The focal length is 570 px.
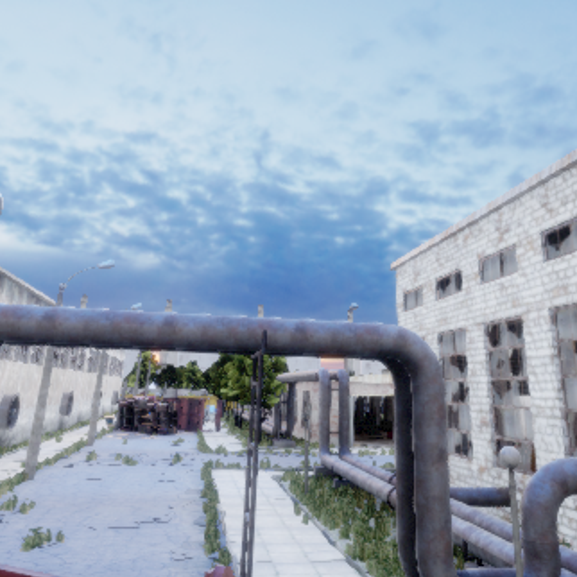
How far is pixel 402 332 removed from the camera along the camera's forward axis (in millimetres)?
10433

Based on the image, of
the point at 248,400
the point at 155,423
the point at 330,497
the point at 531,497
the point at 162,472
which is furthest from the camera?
the point at 155,423

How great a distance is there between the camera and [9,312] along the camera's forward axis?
31.1 feet

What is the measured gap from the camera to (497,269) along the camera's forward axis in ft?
111

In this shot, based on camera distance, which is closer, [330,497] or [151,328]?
[151,328]

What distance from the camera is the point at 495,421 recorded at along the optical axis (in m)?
22.4

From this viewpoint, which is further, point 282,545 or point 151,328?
point 282,545

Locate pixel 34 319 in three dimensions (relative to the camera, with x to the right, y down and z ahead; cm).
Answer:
(-400, 40, 949)

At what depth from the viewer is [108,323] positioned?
9653 millimetres

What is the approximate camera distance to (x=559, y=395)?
18.3m

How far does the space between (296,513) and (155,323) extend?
1478 centimetres

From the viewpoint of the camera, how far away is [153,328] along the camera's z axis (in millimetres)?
9749

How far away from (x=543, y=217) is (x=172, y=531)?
611 inches

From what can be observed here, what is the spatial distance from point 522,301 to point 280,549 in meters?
11.0

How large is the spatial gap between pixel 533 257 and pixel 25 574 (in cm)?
1818

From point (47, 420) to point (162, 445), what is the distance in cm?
1066

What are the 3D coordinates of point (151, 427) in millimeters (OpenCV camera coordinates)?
(-12633, 12208, 57235)

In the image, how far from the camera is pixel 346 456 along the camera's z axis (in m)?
30.1

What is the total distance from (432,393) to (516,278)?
39.0ft

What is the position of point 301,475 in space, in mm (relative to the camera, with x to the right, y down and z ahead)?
(748, 8964, 30954)

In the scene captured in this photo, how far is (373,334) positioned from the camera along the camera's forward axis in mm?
10321

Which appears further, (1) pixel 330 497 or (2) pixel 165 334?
(1) pixel 330 497

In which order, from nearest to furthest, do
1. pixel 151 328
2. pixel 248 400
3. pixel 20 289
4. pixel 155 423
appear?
pixel 151 328 < pixel 20 289 < pixel 248 400 < pixel 155 423
